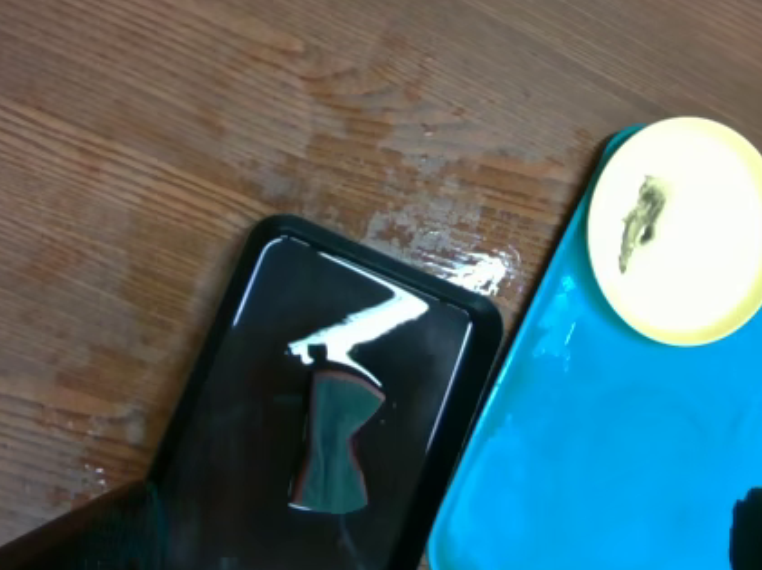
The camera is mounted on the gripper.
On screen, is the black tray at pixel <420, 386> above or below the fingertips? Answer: above
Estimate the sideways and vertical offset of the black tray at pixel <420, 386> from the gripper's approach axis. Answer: left 21 millimeters; down 175 millimeters
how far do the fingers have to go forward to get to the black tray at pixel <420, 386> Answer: 297 millimeters
